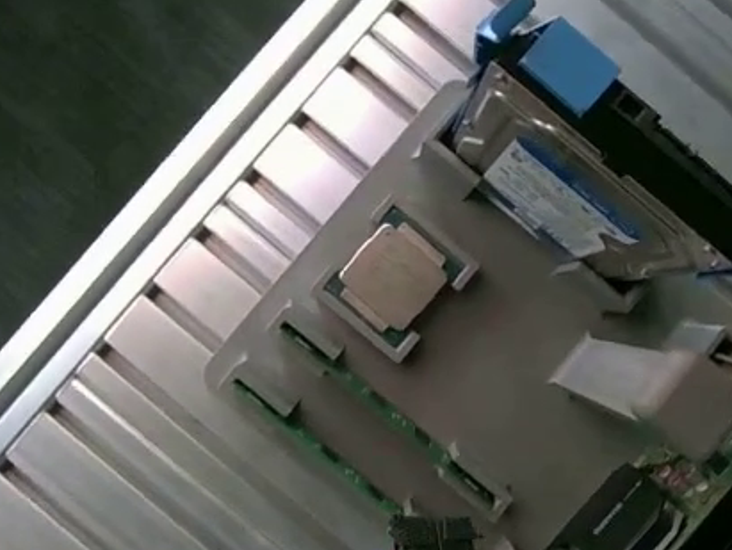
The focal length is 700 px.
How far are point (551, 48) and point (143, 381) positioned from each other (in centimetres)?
26.9

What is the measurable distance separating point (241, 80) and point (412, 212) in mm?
118

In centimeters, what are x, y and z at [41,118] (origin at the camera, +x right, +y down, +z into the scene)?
(-56.2, -27.3, 124.1)

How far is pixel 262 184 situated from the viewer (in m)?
0.384

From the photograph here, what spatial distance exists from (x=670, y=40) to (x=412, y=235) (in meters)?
0.180

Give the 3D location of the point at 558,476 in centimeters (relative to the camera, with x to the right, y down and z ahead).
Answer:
(9.9, 10.4, 35.6)

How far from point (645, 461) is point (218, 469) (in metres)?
0.218

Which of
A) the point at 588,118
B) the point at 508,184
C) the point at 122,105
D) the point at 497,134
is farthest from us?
the point at 122,105

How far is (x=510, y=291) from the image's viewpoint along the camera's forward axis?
1.187 feet

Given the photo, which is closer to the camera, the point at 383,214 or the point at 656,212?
the point at 656,212

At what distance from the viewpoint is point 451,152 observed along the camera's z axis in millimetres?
331

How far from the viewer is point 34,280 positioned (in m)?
1.221

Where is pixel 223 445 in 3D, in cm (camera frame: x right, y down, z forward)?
(-7.4, 8.9, 36.9)

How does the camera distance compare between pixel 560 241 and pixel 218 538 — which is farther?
pixel 218 538

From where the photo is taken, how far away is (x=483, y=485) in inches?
13.26

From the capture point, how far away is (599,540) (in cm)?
30.3

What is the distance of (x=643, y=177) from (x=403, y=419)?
0.183 meters

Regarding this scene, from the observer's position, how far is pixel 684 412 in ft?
0.730

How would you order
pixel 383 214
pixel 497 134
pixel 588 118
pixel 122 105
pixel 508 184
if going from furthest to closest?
pixel 122 105 > pixel 383 214 > pixel 508 184 > pixel 497 134 > pixel 588 118

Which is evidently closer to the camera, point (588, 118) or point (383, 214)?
point (588, 118)

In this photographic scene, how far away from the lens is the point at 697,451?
0.222 meters

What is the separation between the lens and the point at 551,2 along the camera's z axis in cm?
37.5

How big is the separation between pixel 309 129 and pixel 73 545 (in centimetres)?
25.2
